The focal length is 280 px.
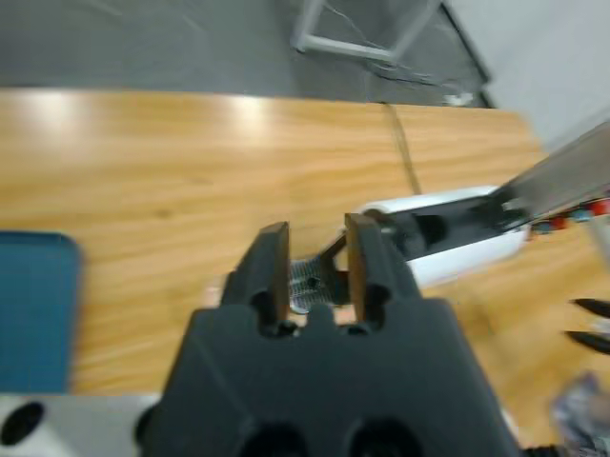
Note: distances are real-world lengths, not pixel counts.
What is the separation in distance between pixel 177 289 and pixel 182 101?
31.7 cm

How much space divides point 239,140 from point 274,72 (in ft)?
4.427

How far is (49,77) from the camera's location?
3.708 feet

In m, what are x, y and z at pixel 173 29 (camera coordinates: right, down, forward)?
(-0.700, -1.112, 1.425)

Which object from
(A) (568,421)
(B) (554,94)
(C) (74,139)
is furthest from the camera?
(B) (554,94)

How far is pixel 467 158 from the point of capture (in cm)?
70.4

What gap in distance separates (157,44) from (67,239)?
4.854ft

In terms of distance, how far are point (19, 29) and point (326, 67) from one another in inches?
59.25

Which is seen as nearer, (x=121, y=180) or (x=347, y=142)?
(x=121, y=180)

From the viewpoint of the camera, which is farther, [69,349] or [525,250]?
[525,250]

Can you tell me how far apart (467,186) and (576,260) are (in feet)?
1.223

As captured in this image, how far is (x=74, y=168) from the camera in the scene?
0.382 m

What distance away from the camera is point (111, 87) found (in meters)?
1.216

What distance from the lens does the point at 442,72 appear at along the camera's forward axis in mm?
2168

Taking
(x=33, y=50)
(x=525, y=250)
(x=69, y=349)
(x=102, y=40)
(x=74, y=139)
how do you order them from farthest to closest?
(x=102, y=40) → (x=33, y=50) → (x=525, y=250) → (x=74, y=139) → (x=69, y=349)

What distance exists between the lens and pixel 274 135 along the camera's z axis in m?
0.519

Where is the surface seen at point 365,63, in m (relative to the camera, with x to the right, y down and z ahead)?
(0.363, -1.228, 1.888)

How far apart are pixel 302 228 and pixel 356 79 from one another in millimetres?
1714

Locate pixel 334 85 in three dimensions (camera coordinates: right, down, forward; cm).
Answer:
(13.8, -98.1, 171.4)

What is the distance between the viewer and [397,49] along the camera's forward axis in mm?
1904

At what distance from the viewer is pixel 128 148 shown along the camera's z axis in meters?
0.417

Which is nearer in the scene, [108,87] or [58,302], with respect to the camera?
[58,302]

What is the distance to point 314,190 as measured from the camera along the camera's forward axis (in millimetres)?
511
